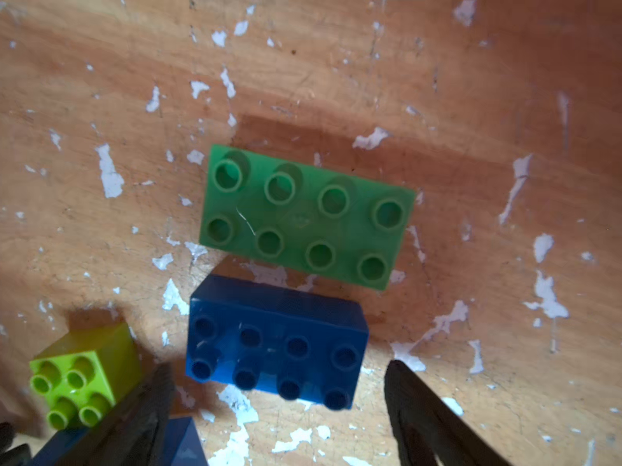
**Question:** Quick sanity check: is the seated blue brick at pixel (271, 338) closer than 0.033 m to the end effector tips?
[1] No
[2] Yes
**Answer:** 2

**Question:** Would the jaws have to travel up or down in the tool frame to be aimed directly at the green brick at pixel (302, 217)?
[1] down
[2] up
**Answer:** 2

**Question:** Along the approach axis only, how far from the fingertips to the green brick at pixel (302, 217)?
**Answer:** 0.011 m.

